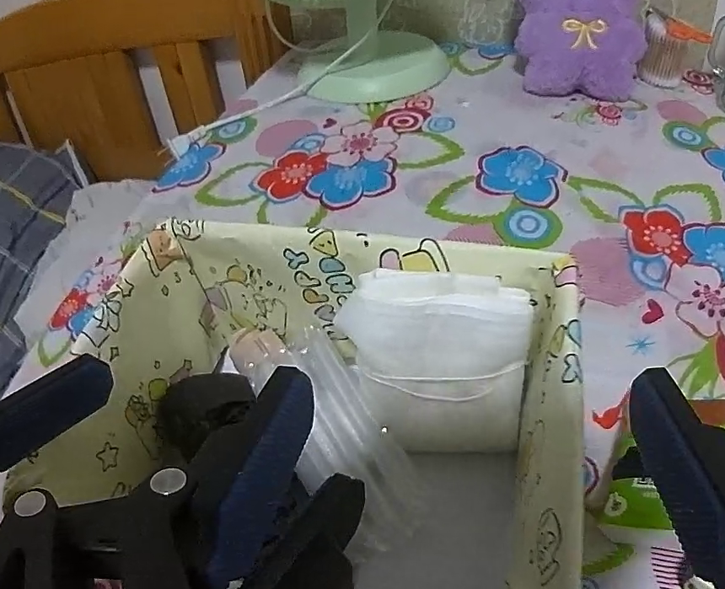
(1) Estimate the camera's range to the point at (604, 40).
Solution: 43.0 cm
(2) Is the camera more than 40 cm away from the point at (353, 409)?
Solution: no
(3) What distance separates the point at (555, 201) from the camera?
Solution: 37.0 cm
(4) How far does the point at (283, 350) lie from the point of view of this shot?
Solution: 25.7 cm
(5) Is the point at (541, 183) less than 69 cm from the camera?
Solution: yes
